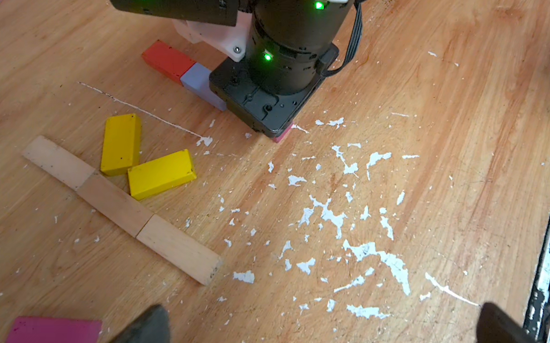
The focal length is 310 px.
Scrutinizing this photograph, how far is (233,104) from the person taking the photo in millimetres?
274

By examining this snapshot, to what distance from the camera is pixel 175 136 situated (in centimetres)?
35.4

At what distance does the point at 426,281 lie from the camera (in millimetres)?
271

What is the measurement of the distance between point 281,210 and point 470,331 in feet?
0.637

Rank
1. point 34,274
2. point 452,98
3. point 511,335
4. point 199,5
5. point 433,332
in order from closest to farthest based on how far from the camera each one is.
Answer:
point 511,335
point 199,5
point 433,332
point 34,274
point 452,98

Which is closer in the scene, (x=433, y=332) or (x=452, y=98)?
(x=433, y=332)

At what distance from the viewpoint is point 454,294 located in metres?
0.263

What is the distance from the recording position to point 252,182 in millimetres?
324

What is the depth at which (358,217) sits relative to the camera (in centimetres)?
29.9

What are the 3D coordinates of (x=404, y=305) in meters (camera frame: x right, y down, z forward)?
(0.115, 0.110, 0.266)

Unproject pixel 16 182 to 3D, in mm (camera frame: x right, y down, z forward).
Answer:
(-251, 8, 350)

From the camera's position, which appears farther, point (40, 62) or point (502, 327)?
point (40, 62)

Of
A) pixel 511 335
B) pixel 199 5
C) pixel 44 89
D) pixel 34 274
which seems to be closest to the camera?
pixel 511 335

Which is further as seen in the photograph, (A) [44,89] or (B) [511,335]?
(A) [44,89]

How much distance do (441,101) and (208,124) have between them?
0.273 meters

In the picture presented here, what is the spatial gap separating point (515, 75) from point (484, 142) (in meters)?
0.114

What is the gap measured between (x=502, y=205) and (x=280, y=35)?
0.272 metres

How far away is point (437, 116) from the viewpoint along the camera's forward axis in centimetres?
33.2

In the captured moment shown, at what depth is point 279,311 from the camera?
10.91 inches

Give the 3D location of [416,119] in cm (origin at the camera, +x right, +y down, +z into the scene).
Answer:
(16.5, -5.6, 33.2)

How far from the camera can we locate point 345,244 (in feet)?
0.955

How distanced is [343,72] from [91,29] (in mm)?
329

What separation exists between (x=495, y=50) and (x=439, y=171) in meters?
0.199
